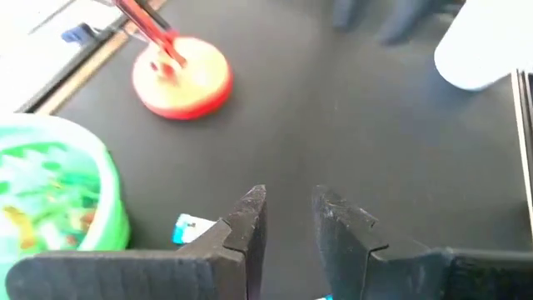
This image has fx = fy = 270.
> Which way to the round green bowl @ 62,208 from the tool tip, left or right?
left
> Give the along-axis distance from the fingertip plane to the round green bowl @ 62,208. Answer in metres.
roughly 0.135 metres
